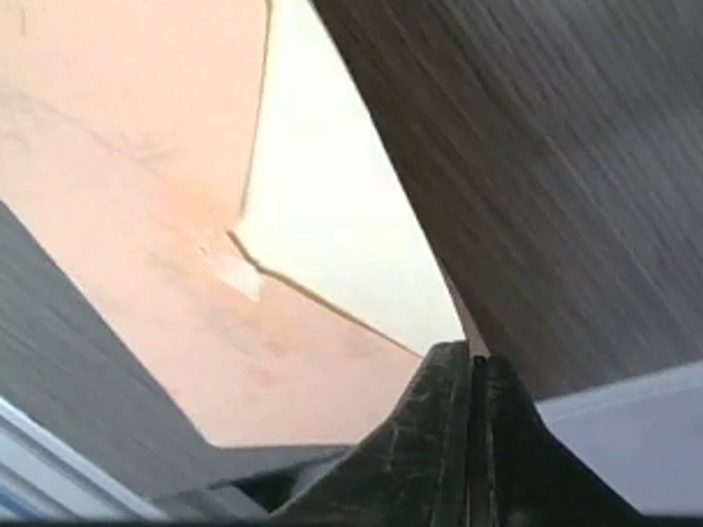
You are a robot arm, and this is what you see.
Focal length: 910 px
Is it the spot at column 197, row 382 or the spot at column 385, row 329 that's farther from the camera? Answer: spot at column 197, row 382
Estimate the distance from the camera to the spot at column 470, row 440. I need it in millimeters. Just the number. Answer: 102
Tell me the distance from the viewpoint to the spot at column 364, row 211. I need it in millimeters. Just the number. Answer: 208
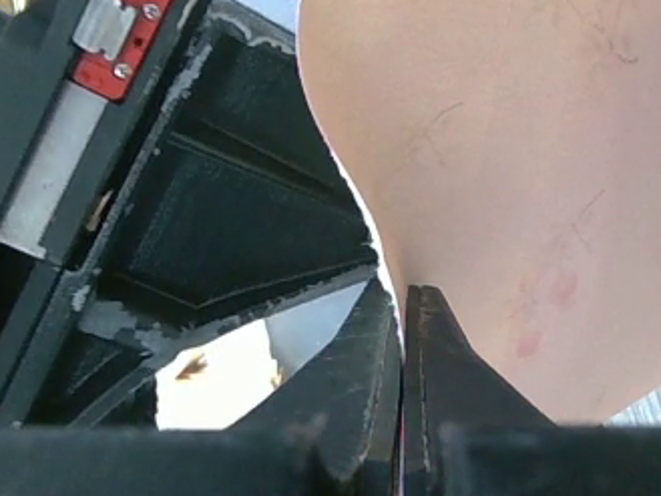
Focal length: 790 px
Is it the spot at column 382, row 404 or the spot at column 7, row 163 that's farther from the camera? Answer: spot at column 7, row 163
Estimate the distance from the camera to the spot at column 577, row 53. I need it in millimeters. Just the number. Answer: 154
Tell me the distance from the viewpoint to the spot at column 103, row 119. I need it in millimeters. Just the number. Answer: 127
